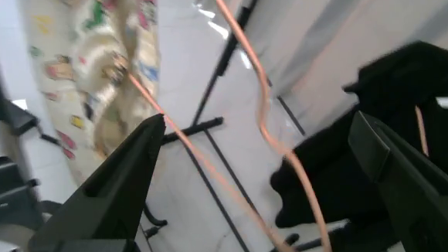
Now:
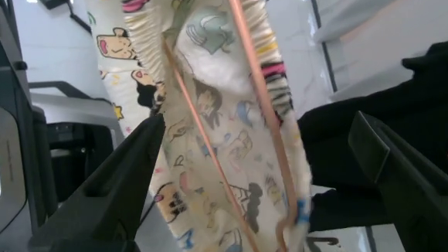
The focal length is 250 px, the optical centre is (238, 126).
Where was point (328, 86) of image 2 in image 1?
[297, 132]
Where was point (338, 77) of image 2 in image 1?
[302, 122]
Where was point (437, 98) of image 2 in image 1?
[389, 110]
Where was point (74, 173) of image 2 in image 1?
out of view
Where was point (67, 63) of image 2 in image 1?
[42, 182]
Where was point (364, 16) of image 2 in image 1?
[304, 67]
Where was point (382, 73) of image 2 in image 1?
[337, 107]
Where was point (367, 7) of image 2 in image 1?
[303, 60]
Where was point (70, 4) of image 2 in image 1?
[39, 125]
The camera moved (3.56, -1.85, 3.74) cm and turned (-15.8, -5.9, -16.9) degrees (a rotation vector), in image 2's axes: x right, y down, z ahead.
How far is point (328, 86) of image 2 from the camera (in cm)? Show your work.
In image 1: (297, 132)
Lens distortion: small
Corrected for the turn = (297, 132) rotated by (15.8, 5.9, 16.9) degrees = (332, 84)
Parallax in x = 332 − 328 = 4 px, too small to triangulate
Estimated depth ≈ 152.0 cm
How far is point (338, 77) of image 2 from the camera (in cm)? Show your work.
In image 1: (302, 122)
Lens distortion: small
Corrected for the turn = (302, 122) rotated by (15.8, 5.9, 16.9) degrees = (342, 75)
Parallax in x = 342 − 338 = 4 px, too small to triangulate
Estimated depth ≈ 149.1 cm
